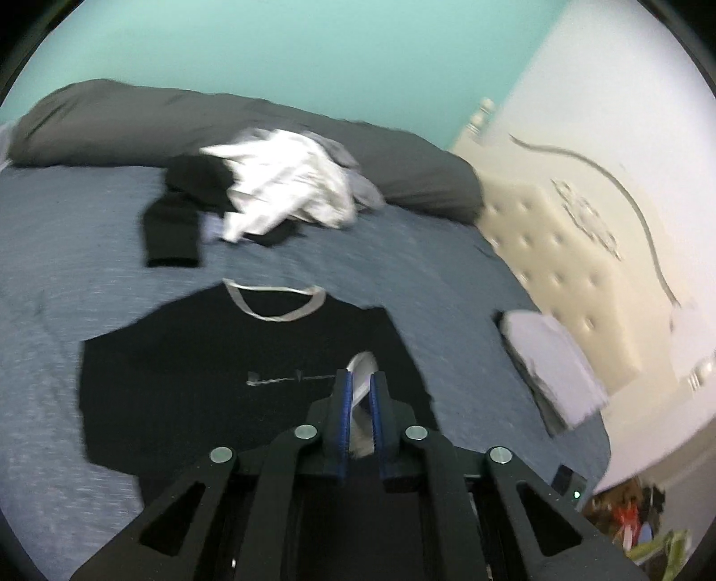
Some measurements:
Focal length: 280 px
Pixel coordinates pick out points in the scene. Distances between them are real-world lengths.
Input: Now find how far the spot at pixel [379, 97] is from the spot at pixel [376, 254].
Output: 68.2 cm
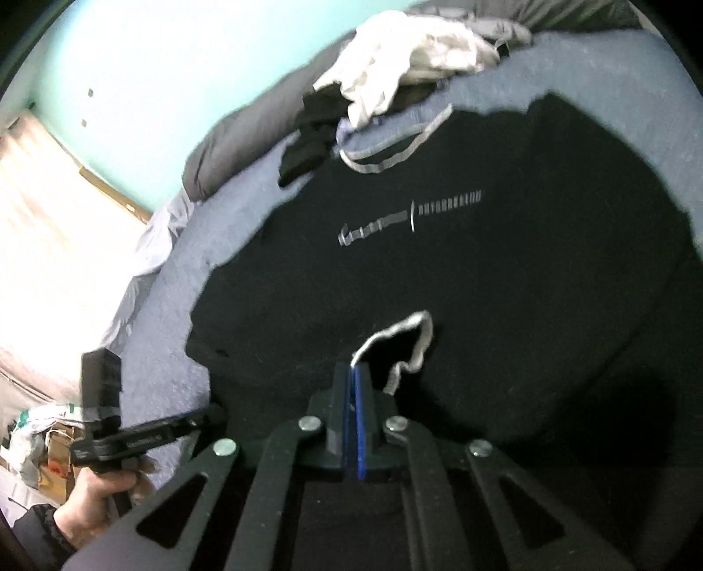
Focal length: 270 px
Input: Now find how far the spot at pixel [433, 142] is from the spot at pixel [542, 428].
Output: 30.1 cm
